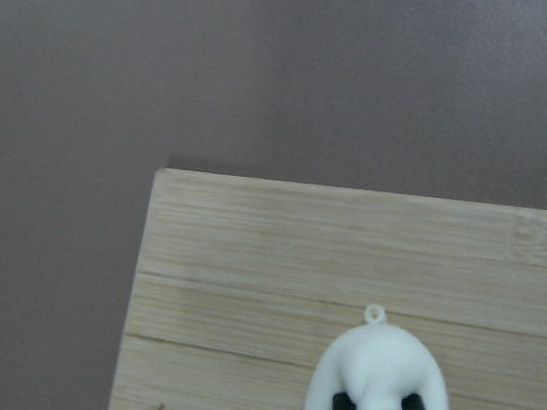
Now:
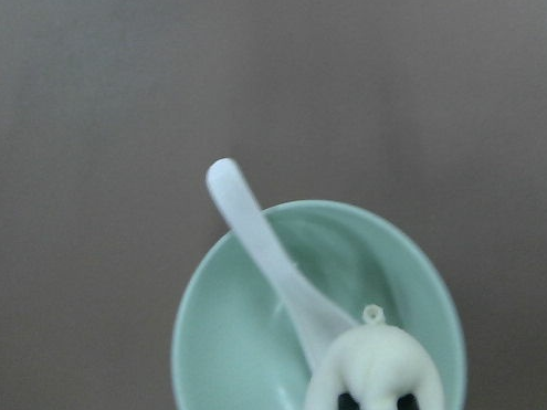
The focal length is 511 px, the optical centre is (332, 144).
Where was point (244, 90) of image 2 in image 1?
out of view
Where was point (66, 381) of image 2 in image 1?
out of view
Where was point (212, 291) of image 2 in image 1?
out of view
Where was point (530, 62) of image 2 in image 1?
[19, 7]
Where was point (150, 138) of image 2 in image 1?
out of view
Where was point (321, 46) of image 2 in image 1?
out of view
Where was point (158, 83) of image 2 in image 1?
out of view
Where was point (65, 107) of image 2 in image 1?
out of view
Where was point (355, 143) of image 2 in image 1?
out of view
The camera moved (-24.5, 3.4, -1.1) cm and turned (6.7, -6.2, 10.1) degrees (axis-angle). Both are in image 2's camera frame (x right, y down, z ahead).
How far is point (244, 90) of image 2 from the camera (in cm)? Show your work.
Same point in image 1: out of view, so can't triangulate
Depth ≈ 33.8 cm
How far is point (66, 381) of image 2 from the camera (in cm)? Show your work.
Same point in image 1: out of view, so can't triangulate
Depth ≈ 31.8 cm
